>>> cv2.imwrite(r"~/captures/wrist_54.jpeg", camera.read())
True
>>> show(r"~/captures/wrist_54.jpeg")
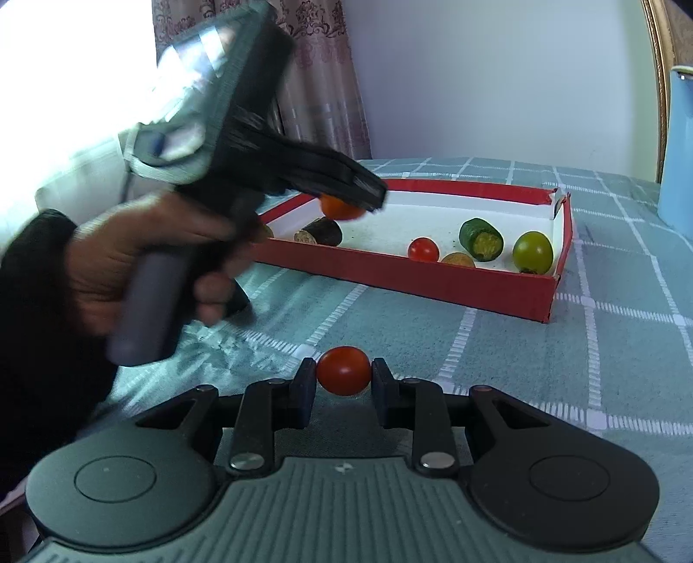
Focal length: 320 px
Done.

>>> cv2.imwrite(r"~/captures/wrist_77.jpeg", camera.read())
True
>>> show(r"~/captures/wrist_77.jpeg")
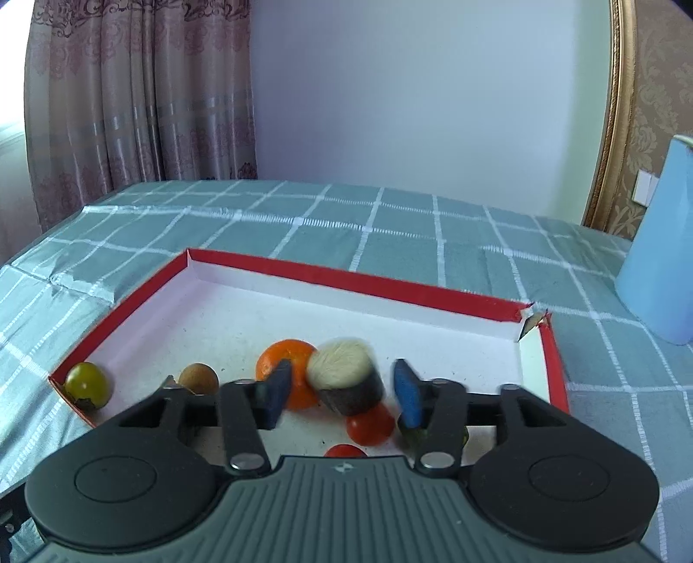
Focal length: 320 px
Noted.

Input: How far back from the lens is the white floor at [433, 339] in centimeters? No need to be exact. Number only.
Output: 24
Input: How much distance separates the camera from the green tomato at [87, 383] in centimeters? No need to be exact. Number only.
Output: 16
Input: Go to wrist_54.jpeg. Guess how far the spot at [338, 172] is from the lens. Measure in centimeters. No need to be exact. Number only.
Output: 16
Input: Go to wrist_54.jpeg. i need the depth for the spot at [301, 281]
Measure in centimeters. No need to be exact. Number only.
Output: 29
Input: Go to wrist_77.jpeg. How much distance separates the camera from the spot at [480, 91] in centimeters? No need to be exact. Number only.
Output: 75
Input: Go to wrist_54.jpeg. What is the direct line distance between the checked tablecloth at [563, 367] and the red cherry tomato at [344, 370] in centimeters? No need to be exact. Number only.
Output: 13
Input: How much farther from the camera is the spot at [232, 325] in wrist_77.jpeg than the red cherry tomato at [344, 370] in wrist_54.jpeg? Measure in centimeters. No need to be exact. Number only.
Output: 13
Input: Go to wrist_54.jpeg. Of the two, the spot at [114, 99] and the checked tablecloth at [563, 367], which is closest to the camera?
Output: checked tablecloth at [563, 367]
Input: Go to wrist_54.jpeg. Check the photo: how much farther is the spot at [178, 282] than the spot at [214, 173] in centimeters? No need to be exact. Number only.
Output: 3
